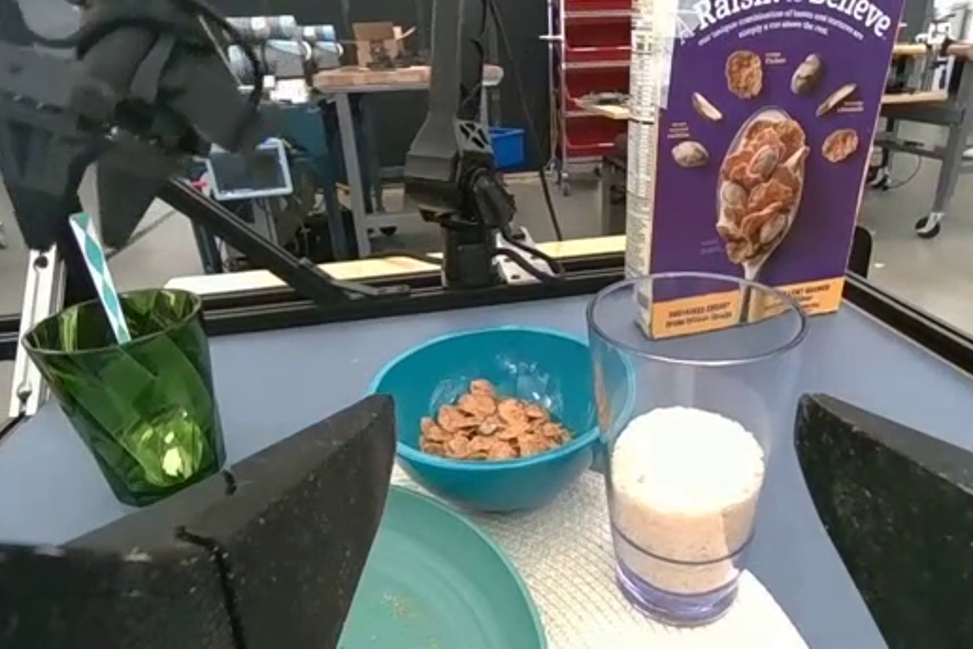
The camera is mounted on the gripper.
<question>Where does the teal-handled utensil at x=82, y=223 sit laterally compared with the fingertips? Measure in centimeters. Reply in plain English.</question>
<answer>Measured sideways from the fingers, the position of the teal-handled utensil at x=82, y=223 is 27.9 cm left.</answer>
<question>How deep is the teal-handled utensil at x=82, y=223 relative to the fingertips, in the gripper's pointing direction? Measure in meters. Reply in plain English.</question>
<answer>For the fingertips to be even with the teal-handled utensil at x=82, y=223, the arm must advance 0.255 m.</answer>
